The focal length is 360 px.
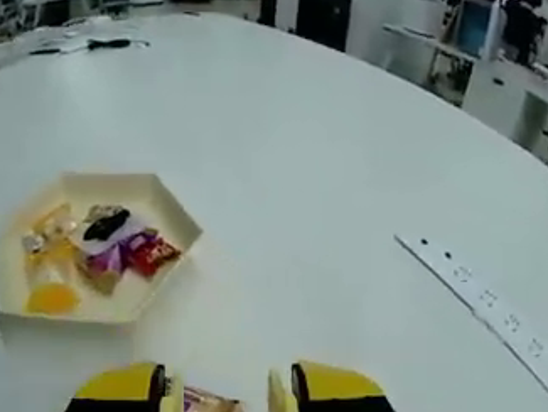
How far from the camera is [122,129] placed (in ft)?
1.750

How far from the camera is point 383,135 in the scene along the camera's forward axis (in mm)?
627

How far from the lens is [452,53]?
75.76 inches

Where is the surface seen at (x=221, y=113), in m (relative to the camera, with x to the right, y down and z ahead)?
(-0.091, -0.163, 0.613)

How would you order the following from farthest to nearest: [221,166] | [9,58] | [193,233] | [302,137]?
[9,58] > [302,137] > [221,166] > [193,233]

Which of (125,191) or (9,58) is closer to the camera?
(125,191)

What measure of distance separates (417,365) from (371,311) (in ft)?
0.226

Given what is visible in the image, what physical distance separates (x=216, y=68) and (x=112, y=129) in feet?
1.288

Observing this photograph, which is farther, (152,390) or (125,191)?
(125,191)

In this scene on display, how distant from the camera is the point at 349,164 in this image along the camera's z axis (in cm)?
52.7

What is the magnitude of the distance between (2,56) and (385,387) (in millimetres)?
1423

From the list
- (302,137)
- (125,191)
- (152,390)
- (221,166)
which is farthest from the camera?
(302,137)

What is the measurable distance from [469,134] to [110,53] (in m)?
1.000

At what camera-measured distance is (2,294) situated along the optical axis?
0.232 m

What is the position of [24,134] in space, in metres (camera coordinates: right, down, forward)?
(-0.426, -0.128, 0.497)

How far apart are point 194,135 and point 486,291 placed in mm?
462

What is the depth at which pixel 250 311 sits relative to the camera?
11.86 inches

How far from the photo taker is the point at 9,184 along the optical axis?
38.9 centimetres

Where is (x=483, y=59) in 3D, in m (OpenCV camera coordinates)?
(1.311, -0.883, 1.789)

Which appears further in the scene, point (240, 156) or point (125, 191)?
point (240, 156)

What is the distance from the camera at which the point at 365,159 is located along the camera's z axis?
547 millimetres

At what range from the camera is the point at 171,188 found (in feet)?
1.397

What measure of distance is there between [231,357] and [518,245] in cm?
42.5
